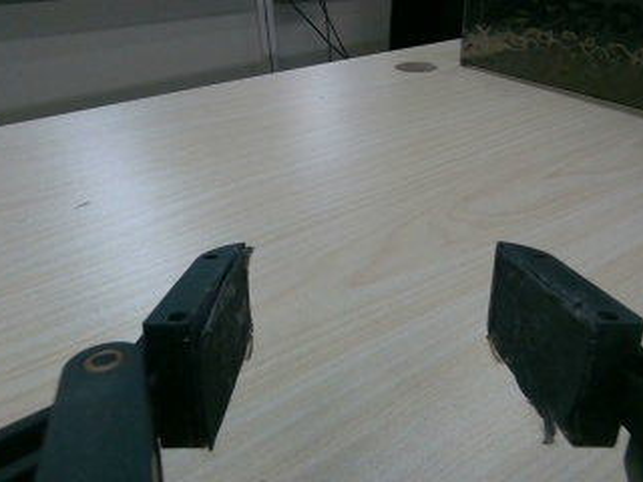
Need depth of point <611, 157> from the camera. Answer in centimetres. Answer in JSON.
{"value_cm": 29.1}
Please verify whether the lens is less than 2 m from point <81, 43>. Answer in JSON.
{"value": true}
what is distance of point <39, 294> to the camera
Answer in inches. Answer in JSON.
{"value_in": 7.9}
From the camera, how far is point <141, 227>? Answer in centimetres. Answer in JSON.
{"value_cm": 24.0}
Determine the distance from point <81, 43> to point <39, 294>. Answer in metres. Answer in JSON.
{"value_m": 1.406}
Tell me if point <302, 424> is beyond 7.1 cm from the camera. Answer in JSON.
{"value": true}
